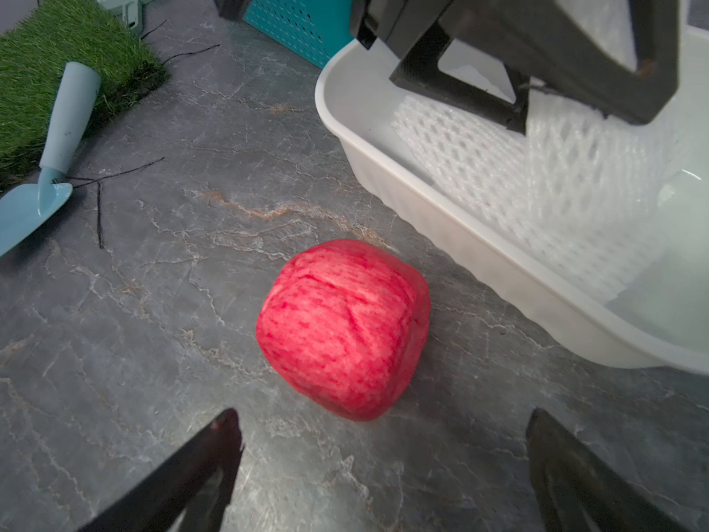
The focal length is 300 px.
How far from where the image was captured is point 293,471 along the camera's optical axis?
158 mm

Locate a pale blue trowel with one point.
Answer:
(21, 207)

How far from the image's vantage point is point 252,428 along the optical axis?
0.562 ft

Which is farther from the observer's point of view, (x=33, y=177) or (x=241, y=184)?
(x=33, y=177)

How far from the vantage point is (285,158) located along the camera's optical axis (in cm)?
25.5

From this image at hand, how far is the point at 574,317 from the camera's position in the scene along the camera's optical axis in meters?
0.112

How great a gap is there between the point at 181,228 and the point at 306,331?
18.5 cm

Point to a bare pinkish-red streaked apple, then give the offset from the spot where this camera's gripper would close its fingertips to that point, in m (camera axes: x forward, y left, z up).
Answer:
(344, 329), offset (0.012, 0.012, 0.027)

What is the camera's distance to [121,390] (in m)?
0.199

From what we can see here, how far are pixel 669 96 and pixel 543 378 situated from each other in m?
0.122

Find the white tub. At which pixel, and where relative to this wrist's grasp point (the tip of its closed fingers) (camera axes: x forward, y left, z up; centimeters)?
(412,184), offset (3.7, -1.8, 8.3)

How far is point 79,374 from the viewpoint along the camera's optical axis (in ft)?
0.692

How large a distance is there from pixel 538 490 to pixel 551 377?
79 millimetres

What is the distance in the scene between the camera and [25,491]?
7.33 inches

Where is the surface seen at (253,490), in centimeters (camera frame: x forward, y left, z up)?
(15.8, 5.0, -10.6)

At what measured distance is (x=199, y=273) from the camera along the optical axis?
0.735 feet

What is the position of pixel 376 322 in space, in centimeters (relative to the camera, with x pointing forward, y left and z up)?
(10.7, -0.8, -1.9)

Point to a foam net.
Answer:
[528,184]

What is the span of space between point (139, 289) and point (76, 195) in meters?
0.136

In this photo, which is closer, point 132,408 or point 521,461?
point 521,461

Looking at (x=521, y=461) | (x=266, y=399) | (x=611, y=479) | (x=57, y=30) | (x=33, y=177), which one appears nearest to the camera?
(x=611, y=479)
